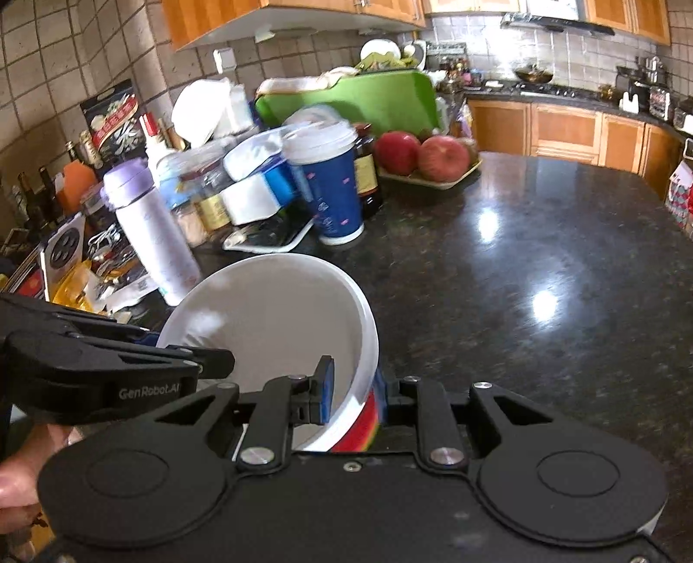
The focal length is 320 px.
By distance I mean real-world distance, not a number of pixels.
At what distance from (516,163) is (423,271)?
14.63 inches

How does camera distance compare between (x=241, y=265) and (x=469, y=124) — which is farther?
(x=469, y=124)

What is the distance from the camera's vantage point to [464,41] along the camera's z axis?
213.1 centimetres

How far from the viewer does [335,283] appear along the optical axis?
16.3 cm

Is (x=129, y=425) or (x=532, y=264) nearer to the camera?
(x=129, y=425)

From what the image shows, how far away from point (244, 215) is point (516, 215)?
1.268 feet

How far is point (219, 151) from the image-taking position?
16.49 inches

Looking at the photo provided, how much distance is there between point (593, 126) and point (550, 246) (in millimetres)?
2373

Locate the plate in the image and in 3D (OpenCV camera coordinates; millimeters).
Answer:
[460,179], at (170, -174, 487)

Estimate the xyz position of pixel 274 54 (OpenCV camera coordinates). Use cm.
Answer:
(-32.9, -94.3, 103.7)

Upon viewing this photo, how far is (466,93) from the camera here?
198.6 centimetres

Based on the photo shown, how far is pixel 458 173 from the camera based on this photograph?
0.46m

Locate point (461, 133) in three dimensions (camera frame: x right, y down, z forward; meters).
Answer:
(0.628, -0.905, 1.686)

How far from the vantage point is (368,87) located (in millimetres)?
566

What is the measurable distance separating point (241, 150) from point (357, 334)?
0.37 meters

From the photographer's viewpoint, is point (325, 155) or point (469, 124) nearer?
point (325, 155)

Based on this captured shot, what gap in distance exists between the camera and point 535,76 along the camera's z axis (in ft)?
6.07

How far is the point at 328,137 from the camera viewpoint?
13.08 inches
